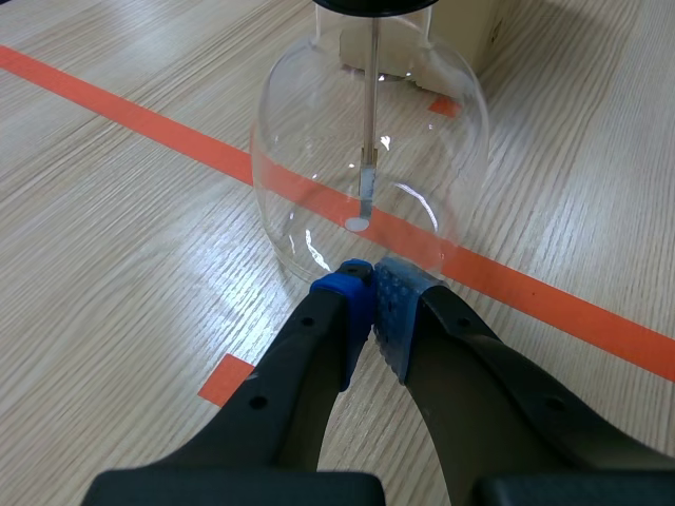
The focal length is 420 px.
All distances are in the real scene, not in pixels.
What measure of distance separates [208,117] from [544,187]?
0.201 m

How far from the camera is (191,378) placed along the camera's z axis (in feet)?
0.547

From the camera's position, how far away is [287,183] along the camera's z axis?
22.0cm

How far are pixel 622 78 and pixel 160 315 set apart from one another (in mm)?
327

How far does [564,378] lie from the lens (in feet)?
0.545

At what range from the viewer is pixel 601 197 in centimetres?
22.2

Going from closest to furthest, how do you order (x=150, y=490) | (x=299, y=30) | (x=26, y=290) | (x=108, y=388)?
(x=150, y=490) < (x=108, y=388) < (x=26, y=290) < (x=299, y=30)

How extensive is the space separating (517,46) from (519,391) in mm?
312

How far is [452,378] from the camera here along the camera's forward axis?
0.285 feet

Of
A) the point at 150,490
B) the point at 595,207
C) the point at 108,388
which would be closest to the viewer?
the point at 150,490

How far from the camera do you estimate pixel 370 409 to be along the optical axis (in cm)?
16.1

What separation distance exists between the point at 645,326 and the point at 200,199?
0.220 meters

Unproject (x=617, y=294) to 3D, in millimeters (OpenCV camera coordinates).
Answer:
(128, 16, 189)

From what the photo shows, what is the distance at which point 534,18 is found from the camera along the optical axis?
325 mm

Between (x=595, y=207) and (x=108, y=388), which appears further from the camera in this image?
(x=595, y=207)

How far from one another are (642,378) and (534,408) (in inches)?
5.55

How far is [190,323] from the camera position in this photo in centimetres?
18.0

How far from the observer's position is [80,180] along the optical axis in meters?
0.225

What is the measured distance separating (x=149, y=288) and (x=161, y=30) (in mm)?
230

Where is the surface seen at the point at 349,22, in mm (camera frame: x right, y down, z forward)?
(2, -62, 106)

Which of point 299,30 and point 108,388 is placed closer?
point 108,388

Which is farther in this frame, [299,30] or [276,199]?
[299,30]

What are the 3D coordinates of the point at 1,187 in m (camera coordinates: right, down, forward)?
(-0.184, -0.040, 0.222)
